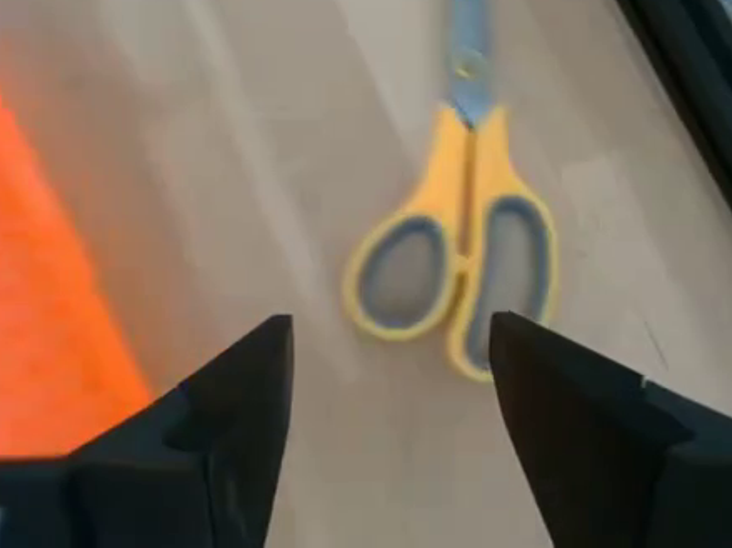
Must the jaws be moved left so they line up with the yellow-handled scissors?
No.
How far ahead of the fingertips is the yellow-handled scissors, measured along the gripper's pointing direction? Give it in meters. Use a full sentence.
The axial distance from the jaws to the yellow-handled scissors is 0.099 m.
